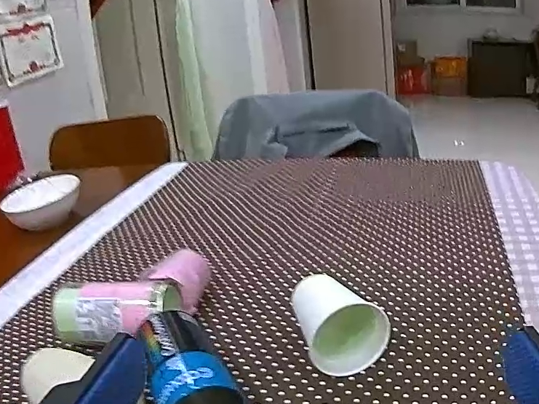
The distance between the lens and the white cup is 39 cm.
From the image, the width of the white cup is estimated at 10 cm.
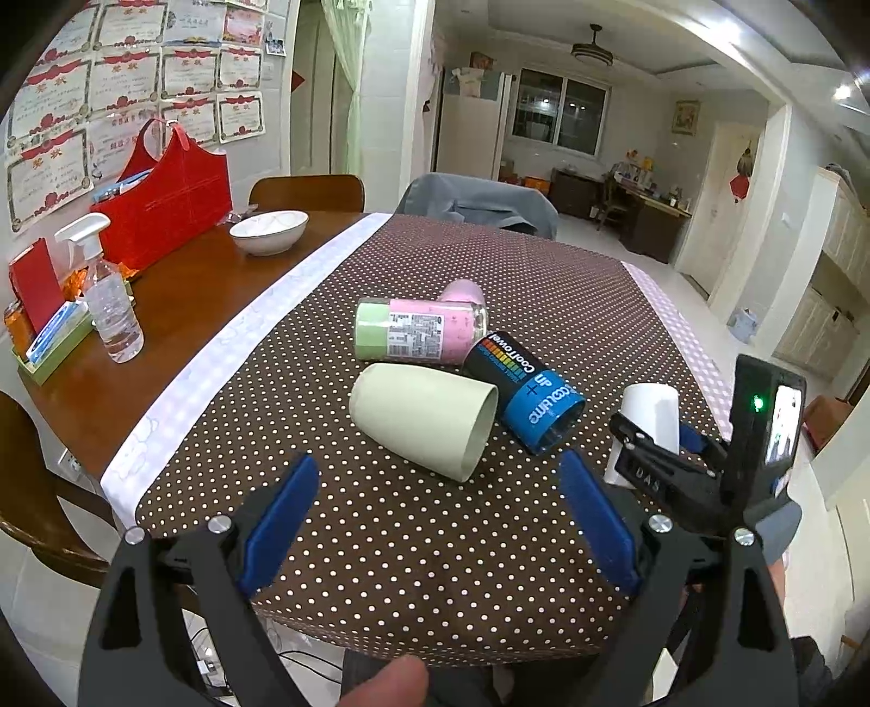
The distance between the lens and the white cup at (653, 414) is 22 cm.
